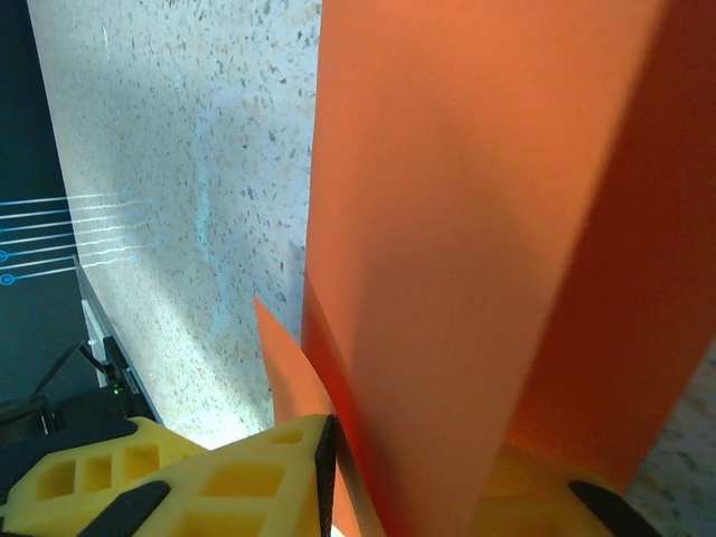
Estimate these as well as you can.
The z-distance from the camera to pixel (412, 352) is 9.3 cm.
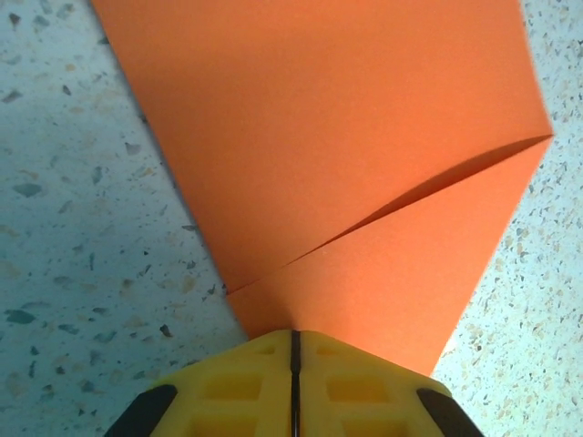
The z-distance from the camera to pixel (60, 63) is 6.9 cm.
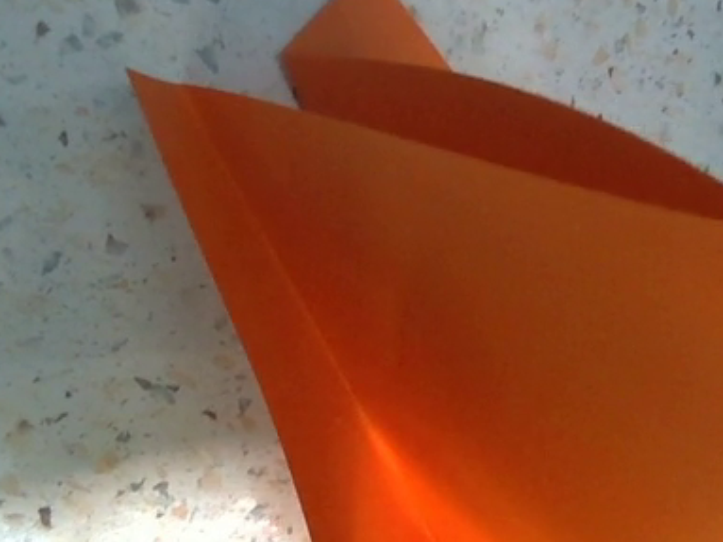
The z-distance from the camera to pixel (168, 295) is 10.9 cm.
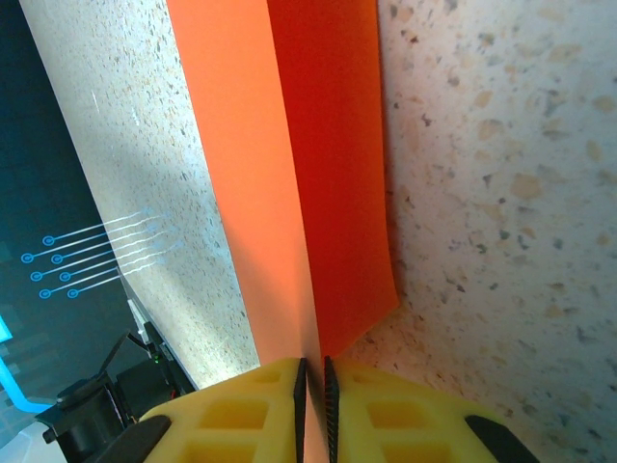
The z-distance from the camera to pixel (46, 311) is 68.5 cm.
